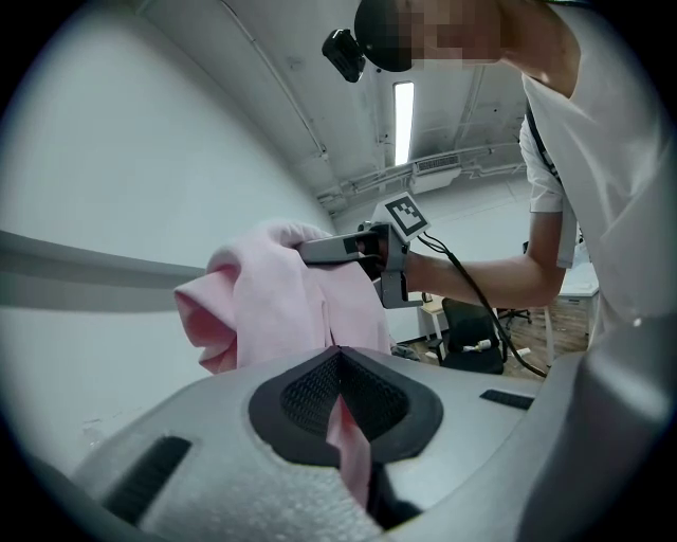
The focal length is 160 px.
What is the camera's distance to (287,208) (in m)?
1.45

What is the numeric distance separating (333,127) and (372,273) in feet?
7.46

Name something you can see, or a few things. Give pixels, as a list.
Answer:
- garment (270, 308)

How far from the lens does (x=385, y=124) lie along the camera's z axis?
1.66 meters

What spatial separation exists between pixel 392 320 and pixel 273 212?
275.8 centimetres

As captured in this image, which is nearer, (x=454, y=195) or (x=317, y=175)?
(x=317, y=175)

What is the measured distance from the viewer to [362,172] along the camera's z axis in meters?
2.46

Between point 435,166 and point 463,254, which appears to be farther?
point 463,254

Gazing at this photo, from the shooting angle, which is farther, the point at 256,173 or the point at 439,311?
the point at 439,311

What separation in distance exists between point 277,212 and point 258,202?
0.24 meters

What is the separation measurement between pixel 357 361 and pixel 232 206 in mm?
1017

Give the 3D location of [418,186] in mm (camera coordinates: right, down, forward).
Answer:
(1466, -1499, 2519)

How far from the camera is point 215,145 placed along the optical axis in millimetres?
694

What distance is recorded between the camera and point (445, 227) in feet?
8.68

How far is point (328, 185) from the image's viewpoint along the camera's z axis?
241.5cm

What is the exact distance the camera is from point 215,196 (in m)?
0.67

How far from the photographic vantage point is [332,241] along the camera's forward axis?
0.17 m

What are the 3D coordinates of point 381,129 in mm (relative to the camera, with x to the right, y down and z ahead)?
(600, -1906, 1721)
